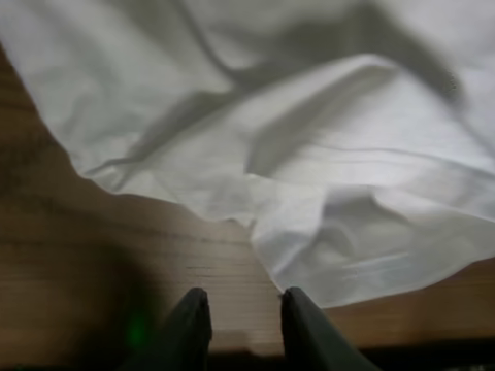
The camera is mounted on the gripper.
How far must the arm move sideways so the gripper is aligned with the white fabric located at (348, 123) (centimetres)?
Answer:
4.7 cm to the right.
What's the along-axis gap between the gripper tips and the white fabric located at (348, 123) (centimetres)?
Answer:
7.6 cm in the pointing direction.
